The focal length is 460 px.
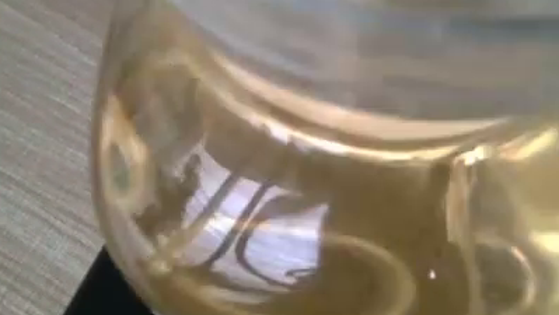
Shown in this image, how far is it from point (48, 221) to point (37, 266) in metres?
0.017

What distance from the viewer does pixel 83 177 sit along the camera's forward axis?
0.594ft

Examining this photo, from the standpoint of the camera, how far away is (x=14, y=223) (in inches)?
6.81

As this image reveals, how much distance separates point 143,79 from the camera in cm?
18.5

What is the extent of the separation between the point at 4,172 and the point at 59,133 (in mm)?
26

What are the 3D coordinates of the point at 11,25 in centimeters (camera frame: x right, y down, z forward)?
(-12.1, -6.0, 20.1)

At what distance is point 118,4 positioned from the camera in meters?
0.207

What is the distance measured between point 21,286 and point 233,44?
12.9cm

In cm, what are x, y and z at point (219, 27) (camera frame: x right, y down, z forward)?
(-2.7, -5.9, 20.5)

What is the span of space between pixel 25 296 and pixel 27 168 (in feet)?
0.163

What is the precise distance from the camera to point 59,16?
0.672 feet

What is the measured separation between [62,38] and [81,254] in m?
0.098

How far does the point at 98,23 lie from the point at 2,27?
0.043 m

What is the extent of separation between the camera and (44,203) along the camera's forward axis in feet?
0.579

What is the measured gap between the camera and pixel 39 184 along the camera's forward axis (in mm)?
179

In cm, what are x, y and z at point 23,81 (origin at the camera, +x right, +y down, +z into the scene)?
(-11.1, -3.3, 19.3)

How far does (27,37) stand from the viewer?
200mm

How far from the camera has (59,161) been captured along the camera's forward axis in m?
0.182
